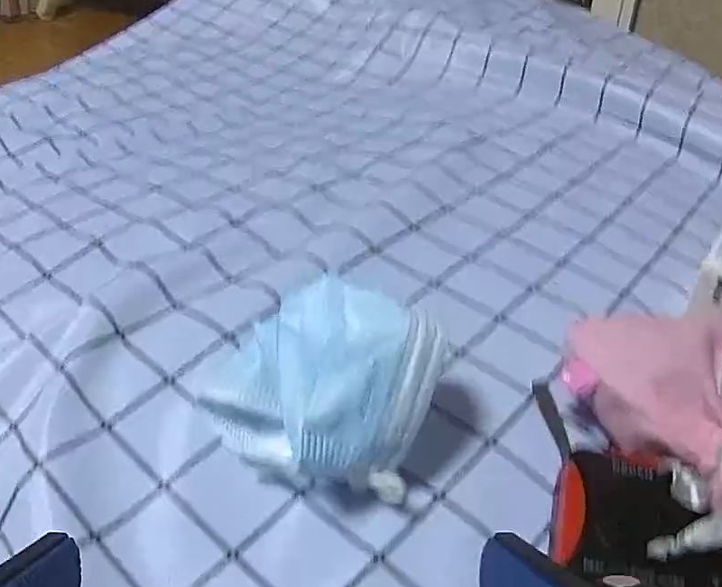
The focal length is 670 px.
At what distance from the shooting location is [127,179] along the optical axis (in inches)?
17.28

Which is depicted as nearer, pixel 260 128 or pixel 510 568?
pixel 510 568

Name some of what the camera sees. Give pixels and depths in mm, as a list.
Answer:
- checked cloth [279,140]: 506 mm
- crumpled blue sock [324,388]: 226 mm

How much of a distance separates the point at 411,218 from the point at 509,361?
0.12m

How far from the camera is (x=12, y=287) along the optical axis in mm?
326

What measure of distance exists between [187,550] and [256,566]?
0.086 ft

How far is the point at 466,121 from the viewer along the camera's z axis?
20.77 inches

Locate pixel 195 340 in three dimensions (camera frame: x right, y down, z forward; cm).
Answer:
(-7.4, 2.0, 29.7)

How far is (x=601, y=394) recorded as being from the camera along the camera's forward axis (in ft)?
0.82

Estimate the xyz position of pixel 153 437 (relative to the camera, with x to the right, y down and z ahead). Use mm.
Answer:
(-83, 57, 257)

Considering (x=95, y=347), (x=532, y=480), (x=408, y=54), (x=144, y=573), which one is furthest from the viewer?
(x=408, y=54)

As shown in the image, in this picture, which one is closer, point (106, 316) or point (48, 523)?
point (48, 523)

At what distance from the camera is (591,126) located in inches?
21.07

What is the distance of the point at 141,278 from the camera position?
0.33 metres

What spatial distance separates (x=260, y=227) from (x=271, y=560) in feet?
0.68

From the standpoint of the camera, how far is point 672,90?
517 millimetres

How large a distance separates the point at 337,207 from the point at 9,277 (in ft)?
0.64

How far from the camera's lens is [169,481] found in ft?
0.80
